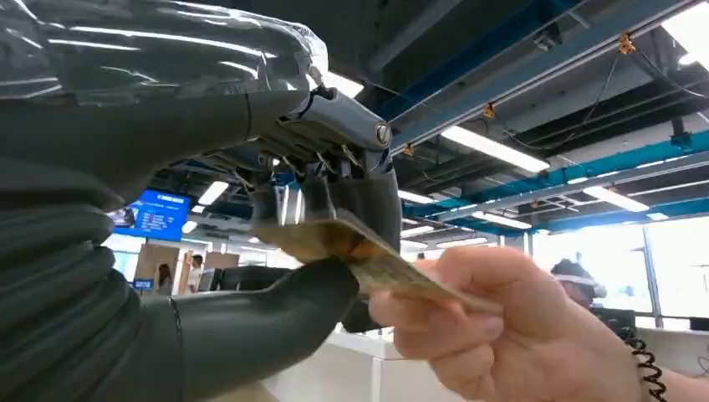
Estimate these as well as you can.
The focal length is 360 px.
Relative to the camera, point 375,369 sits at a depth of 0.34 m.
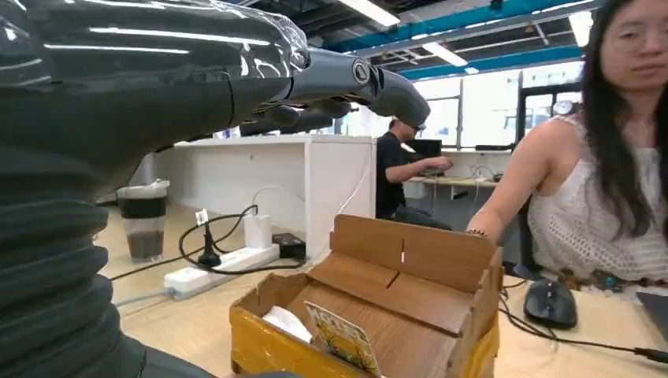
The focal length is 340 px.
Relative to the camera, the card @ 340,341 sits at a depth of 0.23 m.
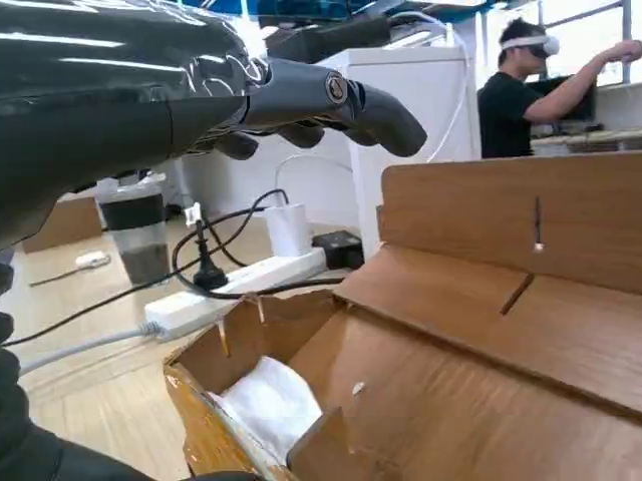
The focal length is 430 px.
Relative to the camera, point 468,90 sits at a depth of 0.52 m.
